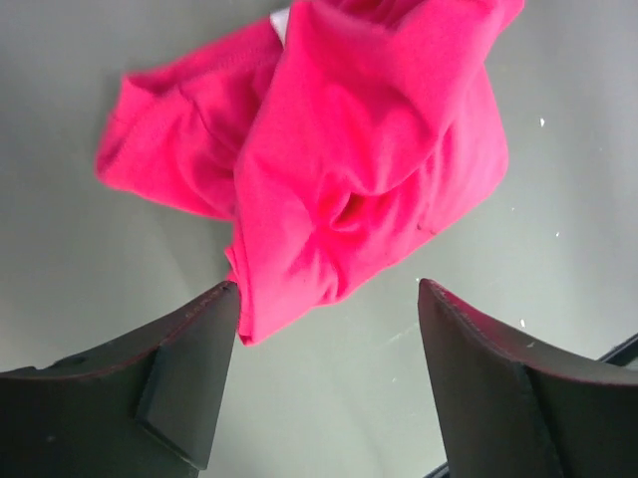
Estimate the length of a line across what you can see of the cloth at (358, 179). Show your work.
Actual size ≈ 13.1 cm
Opposite edges: (285, 39), (400, 260)
Size in the image = √((400 - 285)² + (260 - 39)²) = 249 px
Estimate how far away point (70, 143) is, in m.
0.191
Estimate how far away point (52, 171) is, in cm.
19.2
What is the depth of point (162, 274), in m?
0.230
